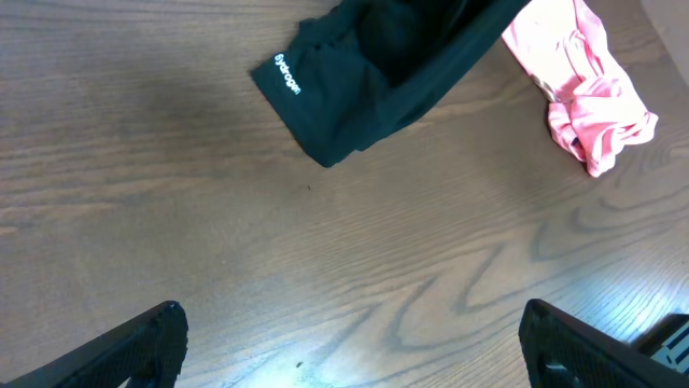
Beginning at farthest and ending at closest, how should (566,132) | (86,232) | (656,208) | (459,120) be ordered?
(656,208)
(566,132)
(459,120)
(86,232)

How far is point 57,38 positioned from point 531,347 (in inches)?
18.21

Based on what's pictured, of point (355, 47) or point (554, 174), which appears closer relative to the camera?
point (355, 47)

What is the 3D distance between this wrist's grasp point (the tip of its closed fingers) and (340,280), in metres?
0.284

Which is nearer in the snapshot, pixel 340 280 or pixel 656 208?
pixel 340 280

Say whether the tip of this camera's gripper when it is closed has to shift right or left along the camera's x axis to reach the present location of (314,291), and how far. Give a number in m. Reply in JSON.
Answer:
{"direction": "left", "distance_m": 0.032}

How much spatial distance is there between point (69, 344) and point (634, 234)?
0.734 metres

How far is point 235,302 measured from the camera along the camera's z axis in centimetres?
33.4

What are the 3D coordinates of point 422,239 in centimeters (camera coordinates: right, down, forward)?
(9.0, 5.4, 41.8)

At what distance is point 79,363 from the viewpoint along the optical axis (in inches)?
2.40

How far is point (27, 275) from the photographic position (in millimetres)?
287

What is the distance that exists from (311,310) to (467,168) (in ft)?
0.902

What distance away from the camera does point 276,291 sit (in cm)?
34.9

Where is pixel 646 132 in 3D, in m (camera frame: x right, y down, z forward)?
(0.461, -0.096, 0.532)

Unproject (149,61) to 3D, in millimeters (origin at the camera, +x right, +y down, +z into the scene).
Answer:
(-210, -140, 367)

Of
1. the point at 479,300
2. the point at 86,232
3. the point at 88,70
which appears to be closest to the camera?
the point at 86,232

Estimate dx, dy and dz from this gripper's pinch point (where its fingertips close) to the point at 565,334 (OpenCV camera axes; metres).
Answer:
(0.049, -0.003, -0.020)

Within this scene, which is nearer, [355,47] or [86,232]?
[86,232]

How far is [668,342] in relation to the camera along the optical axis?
471 mm

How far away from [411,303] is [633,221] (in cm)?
42.5

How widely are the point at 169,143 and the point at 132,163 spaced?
0.125ft

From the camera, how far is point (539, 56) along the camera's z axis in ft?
1.847

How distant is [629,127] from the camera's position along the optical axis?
521 millimetres

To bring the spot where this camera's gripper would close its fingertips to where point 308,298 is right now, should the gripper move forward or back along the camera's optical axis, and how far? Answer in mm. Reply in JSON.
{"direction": "forward", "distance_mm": 262}

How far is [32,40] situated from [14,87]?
0.174 feet

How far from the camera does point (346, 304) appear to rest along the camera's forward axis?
0.369m

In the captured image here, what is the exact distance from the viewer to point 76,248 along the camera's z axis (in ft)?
0.995
